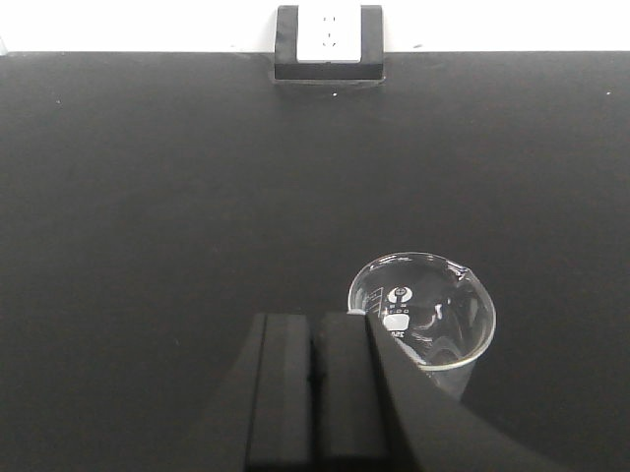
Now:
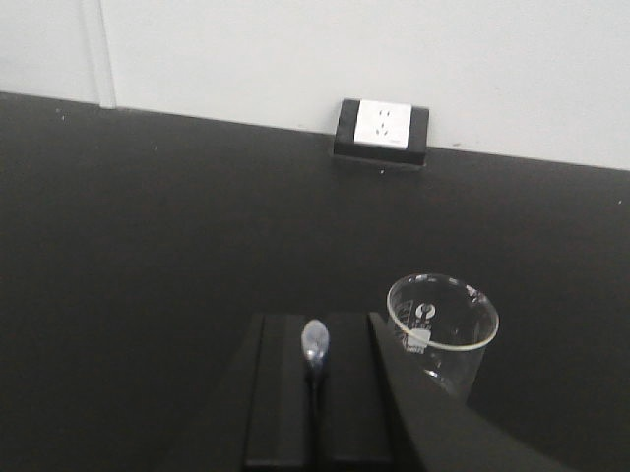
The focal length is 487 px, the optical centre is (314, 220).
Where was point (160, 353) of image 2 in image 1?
[80, 389]
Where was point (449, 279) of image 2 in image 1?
[426, 256]
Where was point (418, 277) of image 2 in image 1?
[387, 260]
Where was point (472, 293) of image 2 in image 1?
[456, 270]
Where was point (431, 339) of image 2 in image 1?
[411, 323]
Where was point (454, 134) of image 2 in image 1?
[414, 33]
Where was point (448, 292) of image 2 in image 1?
[426, 272]
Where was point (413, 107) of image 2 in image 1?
[363, 7]
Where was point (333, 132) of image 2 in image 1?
[271, 50]
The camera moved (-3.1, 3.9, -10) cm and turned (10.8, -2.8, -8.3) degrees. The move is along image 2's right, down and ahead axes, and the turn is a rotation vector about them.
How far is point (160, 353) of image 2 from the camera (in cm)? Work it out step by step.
Match in image 1: (80, 389)
Lens distortion: small
Corrected for the turn = (80, 389) rotated by (-10.8, 2.8, 8.3) degrees = (61, 457)
Parallax in y = 457 - 353 = 104 px
Pixels from centre = 457 - 220 = 237 px
Depth = (focal length · move down - pixels from centre · move ahead) / parallax = (487 · 3.9 - 237 · (-10)) / 104 = (1899.3 - (-2370)) / 104 = 4269.3 / 104 = 41.1 cm
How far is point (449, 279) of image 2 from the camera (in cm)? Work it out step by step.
Match in image 1: (426, 256)
Lens distortion: small
Corrected for the turn = (426, 256) rotated by (-10.8, 2.8, 8.3) degrees = (442, 370)
Parallax in y = 370 - 279 = 91 px
Pixels from centre = 370 - 220 = 150 px
Depth = (focal length · move down - pixels from centre · move ahead) / parallax = (487 · 3.9 - 150 · (-10)) / 91 = (1899.3 - (-1500)) / 91 = 3399.3 / 91 = 37.4 cm
